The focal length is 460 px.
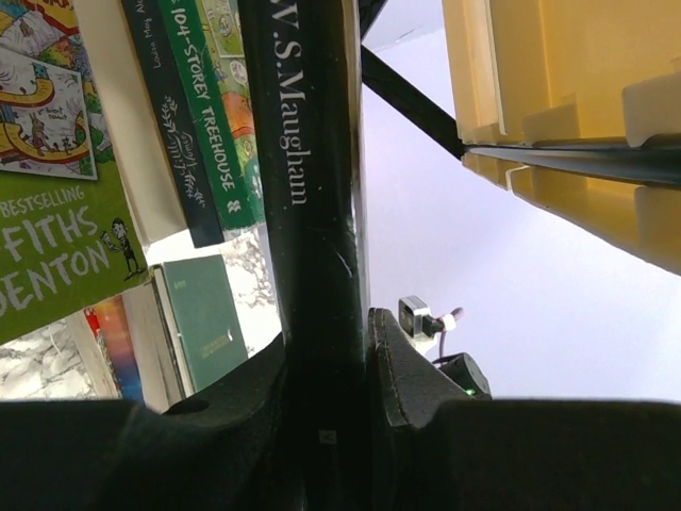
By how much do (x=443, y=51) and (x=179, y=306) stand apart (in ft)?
2.539

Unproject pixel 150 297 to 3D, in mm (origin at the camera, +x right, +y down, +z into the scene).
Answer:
(-187, 42, 466)

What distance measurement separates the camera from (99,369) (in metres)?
0.476

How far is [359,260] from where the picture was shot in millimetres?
86

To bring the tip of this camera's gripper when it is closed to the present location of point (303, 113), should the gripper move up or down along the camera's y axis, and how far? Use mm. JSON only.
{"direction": "up", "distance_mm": 43}

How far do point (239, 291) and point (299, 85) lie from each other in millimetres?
814

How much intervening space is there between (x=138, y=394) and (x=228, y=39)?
1.227ft

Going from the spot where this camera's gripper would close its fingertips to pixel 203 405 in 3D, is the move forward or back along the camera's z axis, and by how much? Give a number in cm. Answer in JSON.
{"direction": "back", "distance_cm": 7.4}

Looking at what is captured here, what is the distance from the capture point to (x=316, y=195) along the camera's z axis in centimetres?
7.9

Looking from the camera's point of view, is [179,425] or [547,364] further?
[547,364]

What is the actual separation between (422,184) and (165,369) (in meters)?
0.670

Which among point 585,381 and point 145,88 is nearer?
point 145,88

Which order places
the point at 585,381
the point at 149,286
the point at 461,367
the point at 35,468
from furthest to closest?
the point at 585,381, the point at 461,367, the point at 149,286, the point at 35,468

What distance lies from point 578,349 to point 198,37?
91.7 cm

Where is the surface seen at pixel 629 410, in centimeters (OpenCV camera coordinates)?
(2.1, 1.1, 3.3)

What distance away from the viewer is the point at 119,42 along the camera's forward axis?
0.259 meters

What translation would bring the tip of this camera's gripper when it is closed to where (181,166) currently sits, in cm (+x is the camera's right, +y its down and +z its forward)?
(-9.4, -7.2, 12.6)

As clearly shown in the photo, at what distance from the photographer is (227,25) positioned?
0.907 feet

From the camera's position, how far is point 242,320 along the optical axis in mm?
840

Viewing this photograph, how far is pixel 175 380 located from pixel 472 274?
670mm

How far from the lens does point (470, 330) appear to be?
3.151ft

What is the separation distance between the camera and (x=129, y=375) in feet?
1.598

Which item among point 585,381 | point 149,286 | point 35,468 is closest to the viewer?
point 35,468

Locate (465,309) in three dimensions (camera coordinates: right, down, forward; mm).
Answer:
(266, 114, 961)

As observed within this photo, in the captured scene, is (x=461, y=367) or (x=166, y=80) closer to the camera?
(x=166, y=80)

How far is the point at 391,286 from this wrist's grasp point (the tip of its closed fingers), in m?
0.856

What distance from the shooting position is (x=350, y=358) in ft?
0.296
